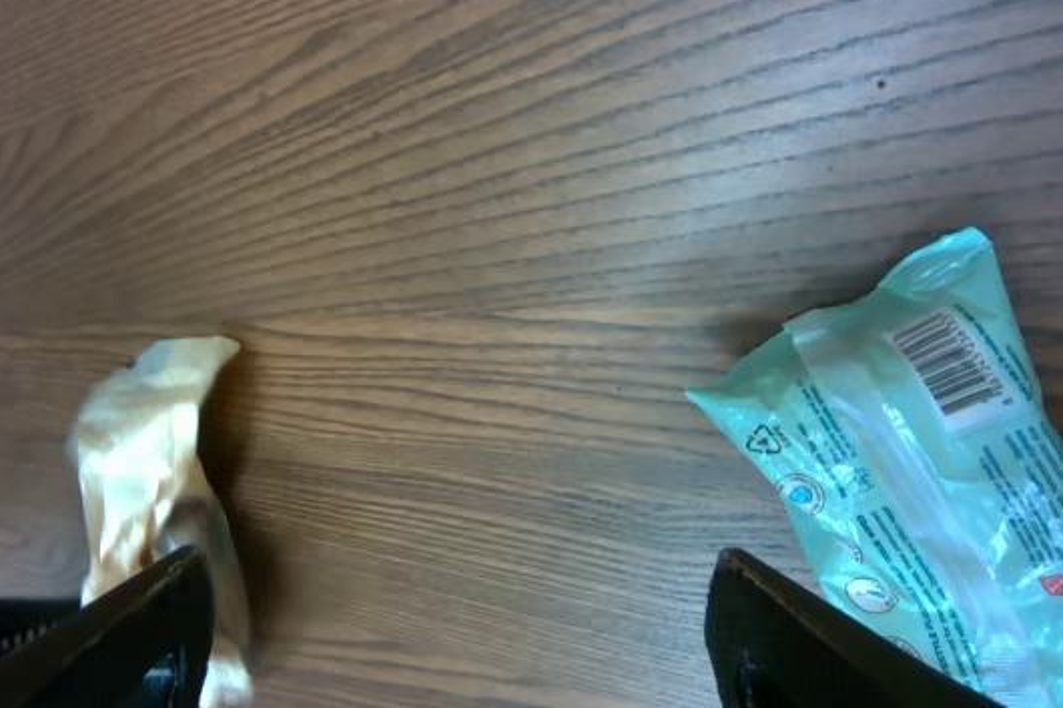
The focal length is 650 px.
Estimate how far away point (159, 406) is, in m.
0.31
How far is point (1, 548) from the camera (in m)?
0.53
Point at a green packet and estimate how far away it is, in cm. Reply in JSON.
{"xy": [879, 408], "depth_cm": 16.9}
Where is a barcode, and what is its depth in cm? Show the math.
Location: (937, 347)
Endpoints: (919, 321), (977, 403)
Apparent size = sqrt((977 - 919)**2 + (403 - 321)**2) = 100 px
True size ~ 2.4 cm
Distance = focal length * true size / apparent size = 650 * 2.4 / 100 = 15.6 cm
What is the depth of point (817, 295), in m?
0.20
